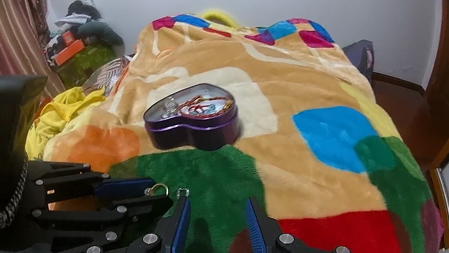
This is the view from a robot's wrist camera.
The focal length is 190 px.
What gripper opening do I need for the tin in millimeters? No need to be exact. Number only.
94
How far does the tin lie from the point of view of this shot in millimeters? No need to be exact. Number only.
174
